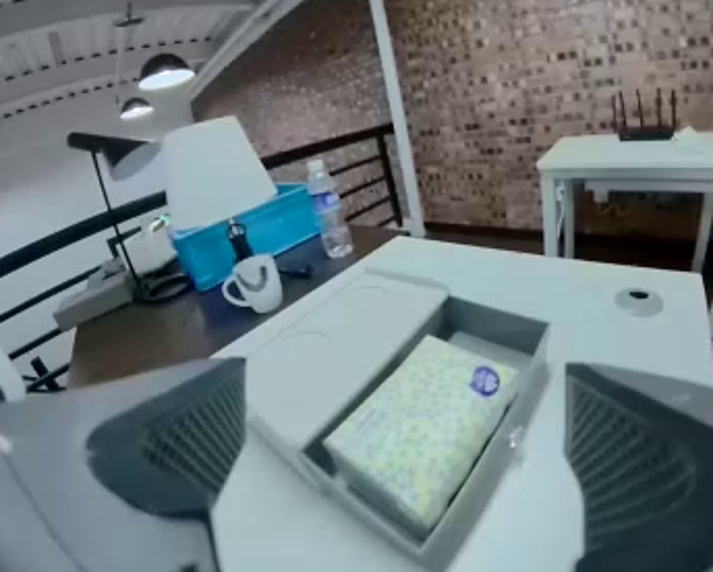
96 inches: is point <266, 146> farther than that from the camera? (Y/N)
Y
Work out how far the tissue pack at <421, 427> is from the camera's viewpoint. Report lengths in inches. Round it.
8 inches
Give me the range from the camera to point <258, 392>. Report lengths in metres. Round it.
0.30 metres
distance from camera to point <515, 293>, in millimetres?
436 millimetres
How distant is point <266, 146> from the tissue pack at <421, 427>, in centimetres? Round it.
462 centimetres
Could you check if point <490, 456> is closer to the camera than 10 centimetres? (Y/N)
N
